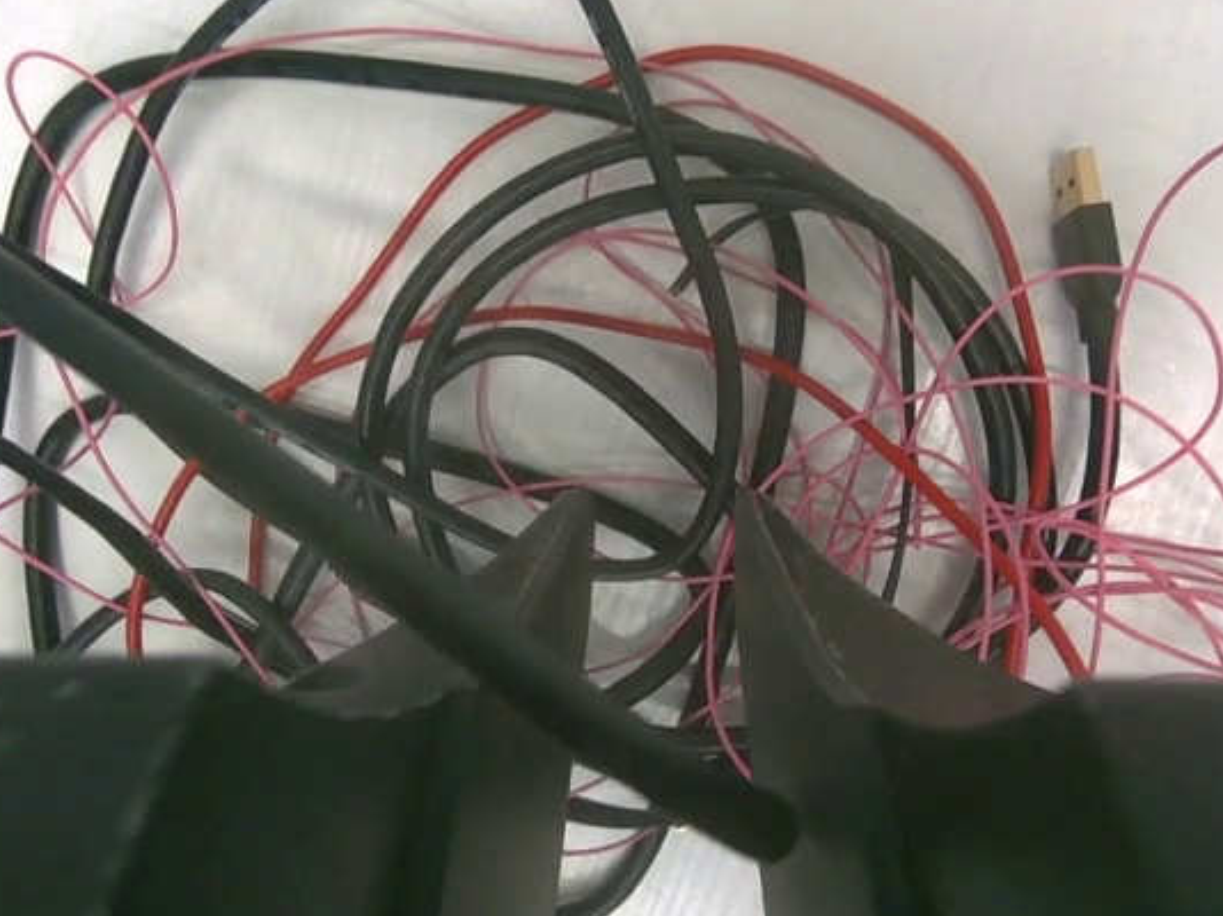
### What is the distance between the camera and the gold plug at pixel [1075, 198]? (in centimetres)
18.7

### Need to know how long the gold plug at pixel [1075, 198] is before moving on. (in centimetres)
4.2

